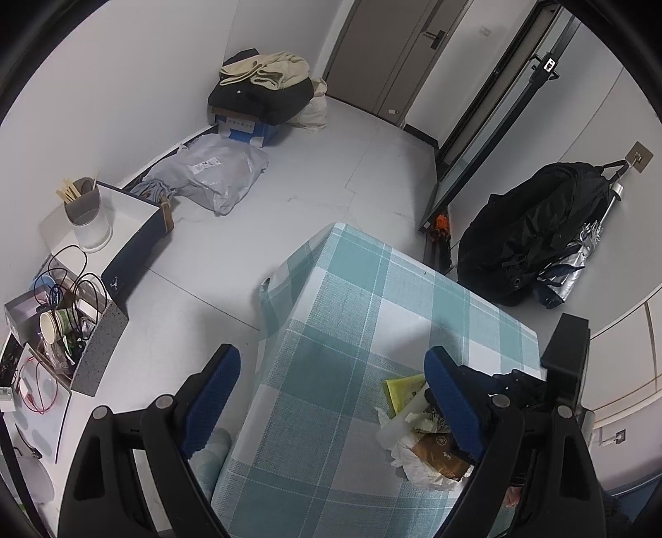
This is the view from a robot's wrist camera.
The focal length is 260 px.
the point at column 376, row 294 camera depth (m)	0.292
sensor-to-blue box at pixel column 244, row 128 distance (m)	1.000
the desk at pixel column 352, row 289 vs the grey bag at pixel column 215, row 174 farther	grey bag
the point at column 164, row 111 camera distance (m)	0.620
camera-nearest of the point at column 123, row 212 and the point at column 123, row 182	point at column 123, row 212
